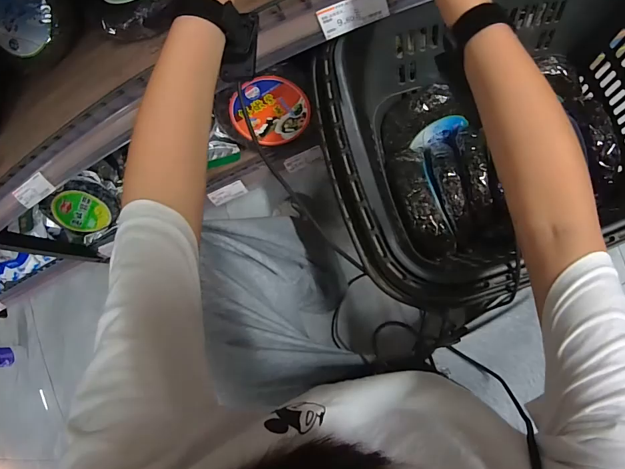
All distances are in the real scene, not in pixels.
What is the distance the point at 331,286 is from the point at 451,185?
0.296 metres

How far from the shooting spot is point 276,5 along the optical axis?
0.398 meters

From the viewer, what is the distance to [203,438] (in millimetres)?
213

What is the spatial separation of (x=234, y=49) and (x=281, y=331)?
1.026 feet

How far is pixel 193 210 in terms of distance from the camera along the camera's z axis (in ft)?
0.965

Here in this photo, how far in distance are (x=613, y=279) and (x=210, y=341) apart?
38.1 cm

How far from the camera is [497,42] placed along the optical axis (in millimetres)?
249

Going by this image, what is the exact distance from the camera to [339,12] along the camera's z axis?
1.354ft

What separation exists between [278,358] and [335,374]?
3.34 inches

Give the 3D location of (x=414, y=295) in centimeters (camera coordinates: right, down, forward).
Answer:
(10.8, 6.6, 42.9)

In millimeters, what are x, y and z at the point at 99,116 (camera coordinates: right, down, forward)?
(-283, -143, 469)

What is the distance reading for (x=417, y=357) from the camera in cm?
48.8

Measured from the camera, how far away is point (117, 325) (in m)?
0.220

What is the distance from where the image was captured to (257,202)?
3.081 feet

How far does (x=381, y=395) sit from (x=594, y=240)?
0.221 m

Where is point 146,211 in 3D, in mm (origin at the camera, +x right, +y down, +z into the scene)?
(-115, -14, 267)

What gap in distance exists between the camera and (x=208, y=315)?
0.419 metres

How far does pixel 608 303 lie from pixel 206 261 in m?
0.371
